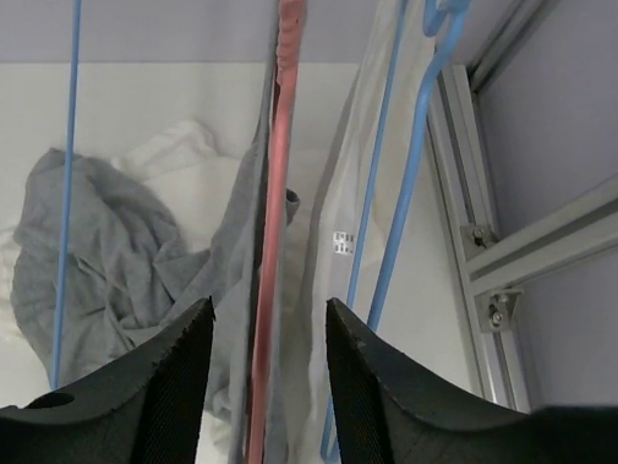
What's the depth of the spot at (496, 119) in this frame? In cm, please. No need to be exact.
around 64 cm
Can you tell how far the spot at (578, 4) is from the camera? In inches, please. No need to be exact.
around 19 in
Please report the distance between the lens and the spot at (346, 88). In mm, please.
around 637 mm
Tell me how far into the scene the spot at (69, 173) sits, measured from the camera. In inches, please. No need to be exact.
around 20 in
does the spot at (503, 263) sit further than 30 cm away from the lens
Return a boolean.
true
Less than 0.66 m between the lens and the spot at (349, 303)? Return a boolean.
true
